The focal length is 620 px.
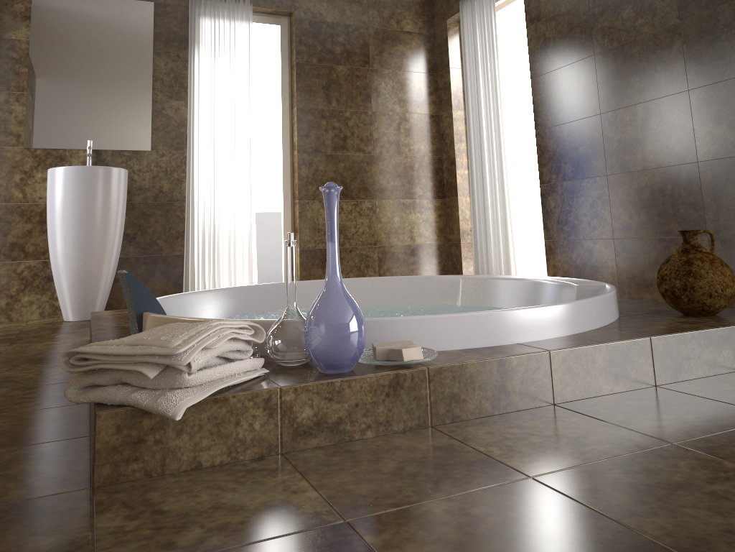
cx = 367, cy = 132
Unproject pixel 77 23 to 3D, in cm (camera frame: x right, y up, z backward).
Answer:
(-197, 74, -421)

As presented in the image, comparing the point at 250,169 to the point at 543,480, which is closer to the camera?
the point at 543,480

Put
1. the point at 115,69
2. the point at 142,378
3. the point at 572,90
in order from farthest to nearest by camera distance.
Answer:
the point at 115,69, the point at 572,90, the point at 142,378

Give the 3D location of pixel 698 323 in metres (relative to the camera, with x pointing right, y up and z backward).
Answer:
(0.97, -0.56, -1.83)

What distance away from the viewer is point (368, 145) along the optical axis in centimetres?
495

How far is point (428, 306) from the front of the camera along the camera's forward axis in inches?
117

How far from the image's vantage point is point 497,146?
4441 mm

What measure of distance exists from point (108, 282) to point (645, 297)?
10.0ft

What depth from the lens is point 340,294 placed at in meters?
1.35

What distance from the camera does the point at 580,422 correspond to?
52.0 inches

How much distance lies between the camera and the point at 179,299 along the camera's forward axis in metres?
2.61

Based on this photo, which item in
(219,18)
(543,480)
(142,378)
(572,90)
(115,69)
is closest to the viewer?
(543,480)

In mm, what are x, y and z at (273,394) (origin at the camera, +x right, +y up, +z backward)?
(-184, -511, -1216)

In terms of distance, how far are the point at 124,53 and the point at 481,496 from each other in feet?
13.0

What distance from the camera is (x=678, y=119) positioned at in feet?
10.2

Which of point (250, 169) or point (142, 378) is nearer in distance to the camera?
point (142, 378)

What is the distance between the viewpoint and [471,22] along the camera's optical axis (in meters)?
4.81

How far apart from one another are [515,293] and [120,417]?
2038 mm

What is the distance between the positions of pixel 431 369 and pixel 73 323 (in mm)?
2873

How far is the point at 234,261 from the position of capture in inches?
170

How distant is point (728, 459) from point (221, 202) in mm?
3691

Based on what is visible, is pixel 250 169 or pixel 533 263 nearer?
pixel 250 169

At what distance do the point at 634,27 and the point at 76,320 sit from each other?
3590 millimetres
